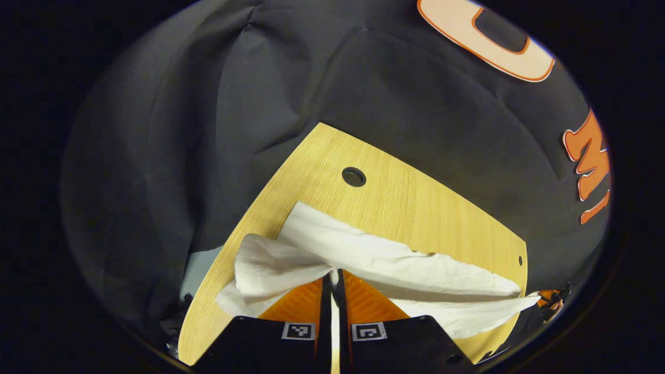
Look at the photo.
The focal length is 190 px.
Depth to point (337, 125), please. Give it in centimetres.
approx. 50.9 cm
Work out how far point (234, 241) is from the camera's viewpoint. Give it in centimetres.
approx. 25.2 cm
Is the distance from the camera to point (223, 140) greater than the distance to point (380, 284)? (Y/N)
Y
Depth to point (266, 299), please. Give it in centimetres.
approx. 11.7 cm
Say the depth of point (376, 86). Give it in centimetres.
approx. 35.7 cm
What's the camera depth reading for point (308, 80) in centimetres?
approx. 33.0 cm
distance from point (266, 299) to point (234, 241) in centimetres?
approx. 16.9 cm
